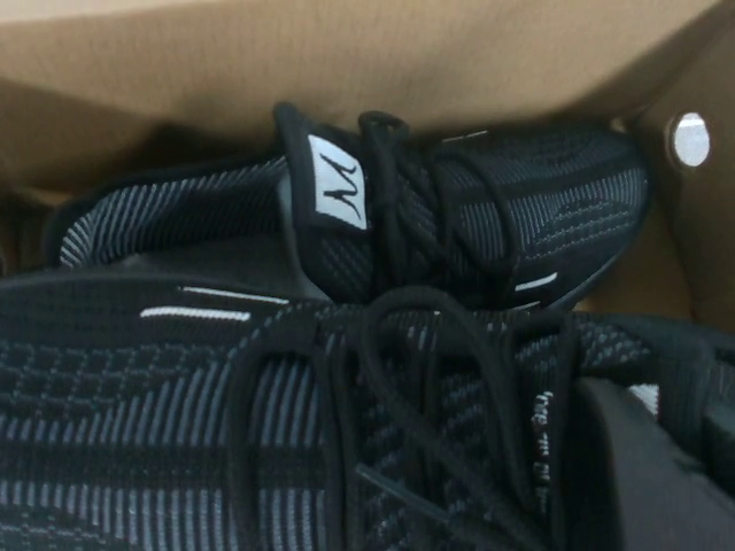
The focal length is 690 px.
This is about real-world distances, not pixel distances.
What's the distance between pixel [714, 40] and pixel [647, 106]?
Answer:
Around 4.6cm
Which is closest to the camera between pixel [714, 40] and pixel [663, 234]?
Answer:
Pixel [714, 40]
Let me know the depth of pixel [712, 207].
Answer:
Around 29.6cm
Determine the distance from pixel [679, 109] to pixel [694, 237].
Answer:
Around 5.6cm
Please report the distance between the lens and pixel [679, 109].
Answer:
Around 30.3cm
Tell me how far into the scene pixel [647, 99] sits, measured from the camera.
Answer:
Around 31.1cm
